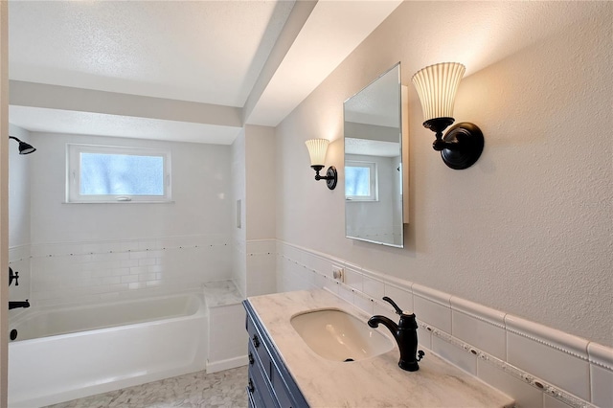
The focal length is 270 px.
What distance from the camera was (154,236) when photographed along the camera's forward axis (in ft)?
10.8

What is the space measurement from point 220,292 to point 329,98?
7.82 ft

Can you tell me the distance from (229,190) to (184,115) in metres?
1.21

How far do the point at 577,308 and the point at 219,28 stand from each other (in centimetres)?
192

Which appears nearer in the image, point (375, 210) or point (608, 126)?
point (608, 126)

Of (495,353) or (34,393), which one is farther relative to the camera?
(34,393)

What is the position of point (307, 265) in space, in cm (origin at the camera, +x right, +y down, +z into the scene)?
(1, 46, 205)

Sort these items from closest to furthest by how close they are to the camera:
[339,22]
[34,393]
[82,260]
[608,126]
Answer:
[608,126] < [339,22] < [34,393] < [82,260]

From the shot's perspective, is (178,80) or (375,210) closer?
(375,210)

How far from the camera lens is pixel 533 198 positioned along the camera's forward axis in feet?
2.34

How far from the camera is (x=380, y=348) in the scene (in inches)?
45.6

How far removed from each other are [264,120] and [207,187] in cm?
138

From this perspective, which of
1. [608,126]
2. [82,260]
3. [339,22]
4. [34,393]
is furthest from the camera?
[82,260]

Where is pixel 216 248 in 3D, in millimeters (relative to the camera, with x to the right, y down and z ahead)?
(-1164, 579, 3537)

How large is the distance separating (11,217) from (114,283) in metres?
1.12

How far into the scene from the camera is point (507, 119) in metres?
0.77

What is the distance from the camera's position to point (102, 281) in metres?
3.09

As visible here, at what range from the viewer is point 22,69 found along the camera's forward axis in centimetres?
196

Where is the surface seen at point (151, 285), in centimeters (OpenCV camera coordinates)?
(-185, 98, 326)

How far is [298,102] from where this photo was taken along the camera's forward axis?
2.21 metres

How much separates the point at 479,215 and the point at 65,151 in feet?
12.7

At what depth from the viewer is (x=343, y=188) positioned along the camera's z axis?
5.35ft

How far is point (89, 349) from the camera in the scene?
7.54ft
